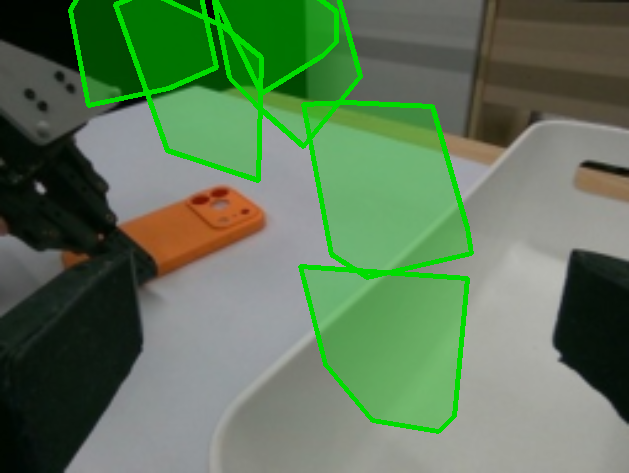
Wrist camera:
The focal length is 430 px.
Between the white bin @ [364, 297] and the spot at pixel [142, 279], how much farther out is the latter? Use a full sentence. The depth offset of the spot at pixel [142, 279] relative to the white bin @ [364, 297] is 13.0 cm.
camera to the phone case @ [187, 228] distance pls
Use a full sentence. Measured from the camera, the phone case @ [187, 228] is 33.7 cm away.
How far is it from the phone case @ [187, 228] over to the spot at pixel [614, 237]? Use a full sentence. The real-world distance between the phone case @ [187, 228] and the spot at pixel [614, 237] is approximately 29.8 cm.
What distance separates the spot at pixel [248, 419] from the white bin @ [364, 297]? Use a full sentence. The distance separating the spot at pixel [248, 419] and the white bin @ [364, 297] is roughly 5.5 cm.
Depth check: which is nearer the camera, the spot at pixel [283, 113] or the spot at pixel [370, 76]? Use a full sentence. Between the spot at pixel [283, 113] and the spot at pixel [370, 76], the one closer to the camera is the spot at pixel [283, 113].
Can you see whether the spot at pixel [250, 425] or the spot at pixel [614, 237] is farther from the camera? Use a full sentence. In terms of distance to the camera, between the spot at pixel [250, 425] and the spot at pixel [614, 237] the larger belongs to the spot at pixel [614, 237].
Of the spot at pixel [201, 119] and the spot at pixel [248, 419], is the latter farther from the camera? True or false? False
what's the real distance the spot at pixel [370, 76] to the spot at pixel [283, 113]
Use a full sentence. The vector from the spot at pixel [370, 76] to the spot at pixel [283, 113] has a length of 115.1 cm.
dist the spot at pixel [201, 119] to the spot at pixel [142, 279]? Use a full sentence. Taking depth into account, the spot at pixel [201, 119] and the spot at pixel [142, 279] are 35.5 cm apart.
